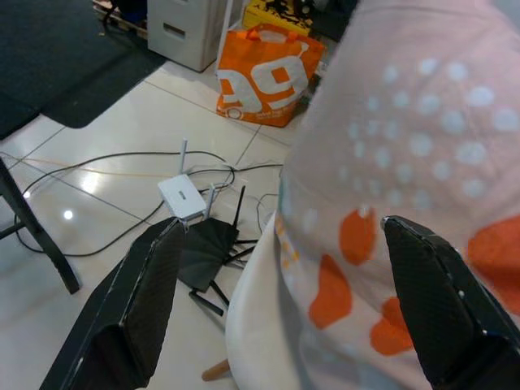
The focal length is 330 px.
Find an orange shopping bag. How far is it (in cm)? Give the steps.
Position in the image: (264, 73)
Opposite edges: (254, 122), (279, 27)
Size in the image = √((279 − 254)² + (122 − 27)²) = 98 px
Actual size ≈ 34.8 cm
Distance = focal length × actual size ÷ size in the image = 330 × 34.8 ÷ 98 = 117.2 cm
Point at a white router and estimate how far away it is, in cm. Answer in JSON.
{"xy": [179, 192], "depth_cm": 101.2}
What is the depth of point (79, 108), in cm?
115.5
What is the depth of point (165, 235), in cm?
9.3
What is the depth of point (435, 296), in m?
0.081
